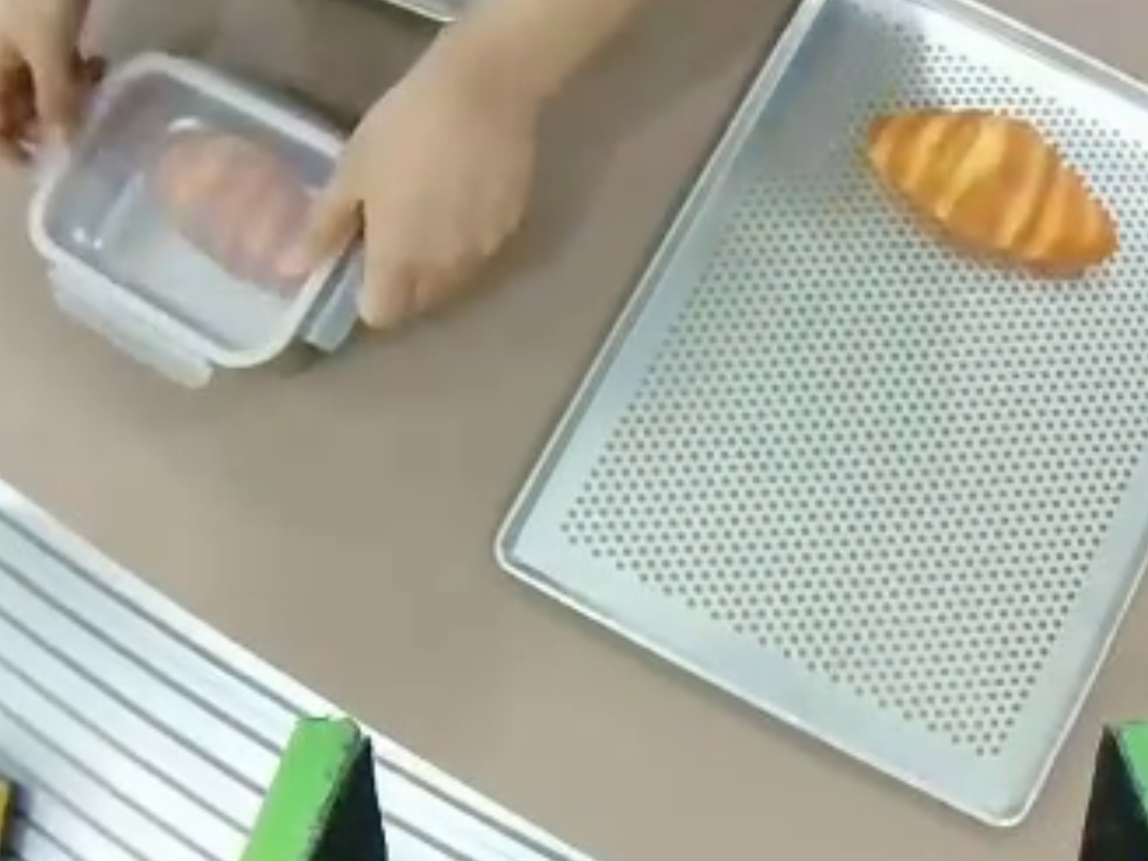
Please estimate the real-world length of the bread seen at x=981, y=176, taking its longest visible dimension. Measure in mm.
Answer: 123 millimeters end to end.
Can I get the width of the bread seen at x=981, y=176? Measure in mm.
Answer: I'd say 73 millimeters.
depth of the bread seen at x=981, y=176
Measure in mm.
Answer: About 642 millimeters.
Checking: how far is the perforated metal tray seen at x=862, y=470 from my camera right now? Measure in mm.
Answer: The perforated metal tray seen at x=862, y=470 sits about 660 millimeters away.
